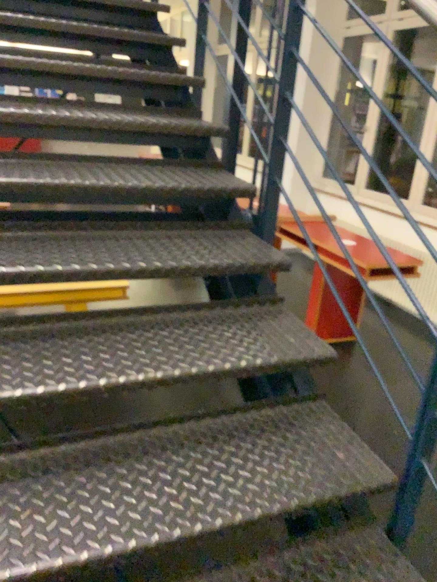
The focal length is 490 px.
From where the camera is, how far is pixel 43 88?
1957 mm

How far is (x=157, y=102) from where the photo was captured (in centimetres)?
211

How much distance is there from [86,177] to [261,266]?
67cm

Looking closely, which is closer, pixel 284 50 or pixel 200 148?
pixel 284 50

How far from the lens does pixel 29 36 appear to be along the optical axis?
2.12m

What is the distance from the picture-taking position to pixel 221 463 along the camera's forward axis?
113cm

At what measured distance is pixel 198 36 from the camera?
2242 mm

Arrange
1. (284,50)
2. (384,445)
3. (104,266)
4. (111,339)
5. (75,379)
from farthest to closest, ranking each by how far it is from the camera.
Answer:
(384,445), (284,50), (104,266), (111,339), (75,379)

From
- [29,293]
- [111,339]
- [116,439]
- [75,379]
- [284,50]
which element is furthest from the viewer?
[29,293]

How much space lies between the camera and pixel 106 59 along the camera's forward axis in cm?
219

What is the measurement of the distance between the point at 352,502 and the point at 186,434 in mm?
551

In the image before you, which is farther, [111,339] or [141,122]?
[141,122]

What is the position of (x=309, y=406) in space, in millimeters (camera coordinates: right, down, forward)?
(259, 345, 1384)

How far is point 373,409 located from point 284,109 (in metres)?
2.18

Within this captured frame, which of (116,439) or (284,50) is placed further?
(284,50)

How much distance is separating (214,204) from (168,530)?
3.87ft

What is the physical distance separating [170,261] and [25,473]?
66 cm

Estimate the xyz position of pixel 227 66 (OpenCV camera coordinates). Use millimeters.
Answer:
(41, -907, 2035)

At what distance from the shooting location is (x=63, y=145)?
5.68 feet

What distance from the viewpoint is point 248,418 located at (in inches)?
51.8

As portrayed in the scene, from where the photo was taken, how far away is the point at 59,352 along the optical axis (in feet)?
3.90

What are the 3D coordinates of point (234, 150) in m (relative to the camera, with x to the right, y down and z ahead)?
(0.07, -0.54, 1.98)

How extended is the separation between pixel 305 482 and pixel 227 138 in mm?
1344
